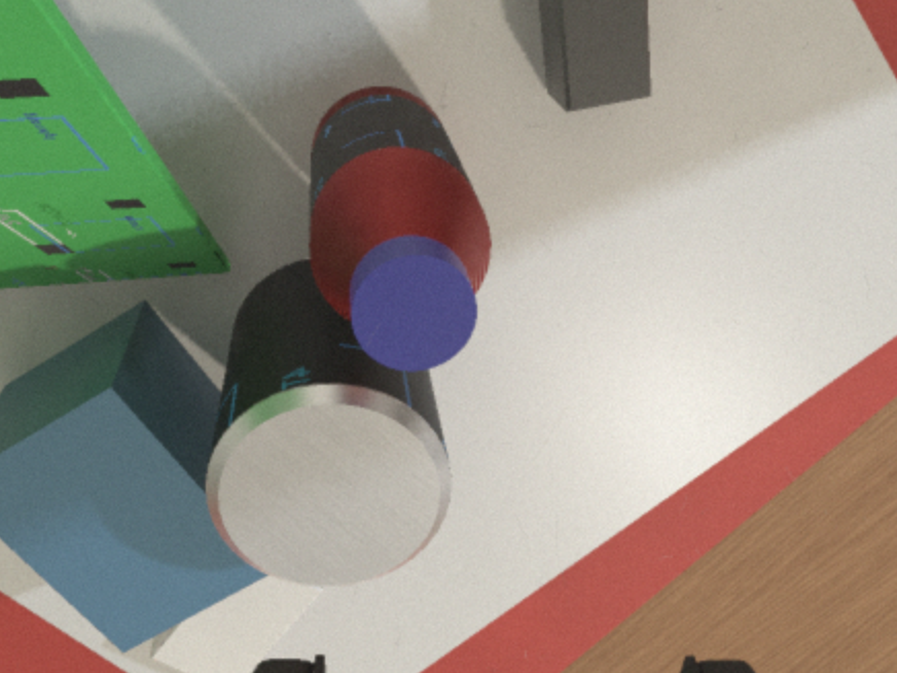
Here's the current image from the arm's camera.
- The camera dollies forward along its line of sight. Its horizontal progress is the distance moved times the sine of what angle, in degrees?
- 26 deg
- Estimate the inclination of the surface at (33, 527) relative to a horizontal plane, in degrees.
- 0 deg
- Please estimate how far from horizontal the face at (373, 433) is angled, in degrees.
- 0 deg
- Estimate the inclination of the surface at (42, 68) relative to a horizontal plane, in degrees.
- 57 deg
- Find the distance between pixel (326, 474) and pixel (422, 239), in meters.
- 0.08 m
